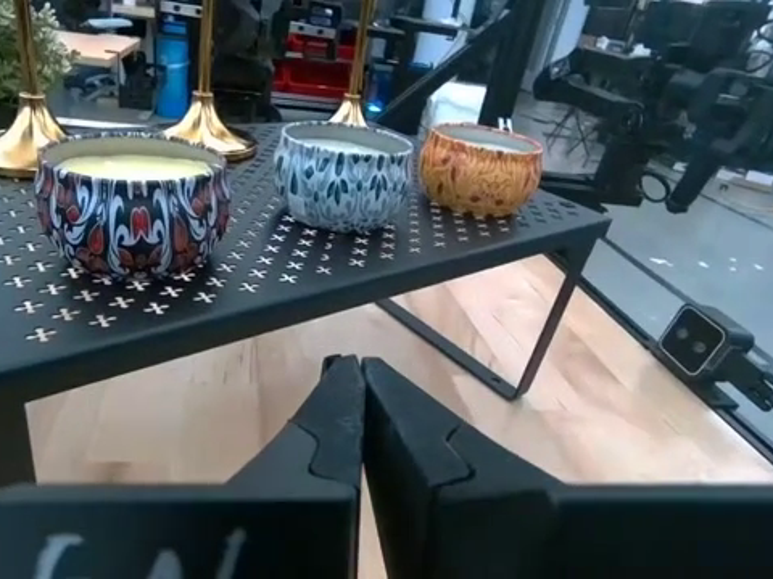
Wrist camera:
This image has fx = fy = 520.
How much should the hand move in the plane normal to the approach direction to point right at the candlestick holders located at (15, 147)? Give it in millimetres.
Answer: 148 mm left, 38 mm up.
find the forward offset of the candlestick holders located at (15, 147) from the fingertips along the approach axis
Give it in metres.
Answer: Roughly 0.149 m.
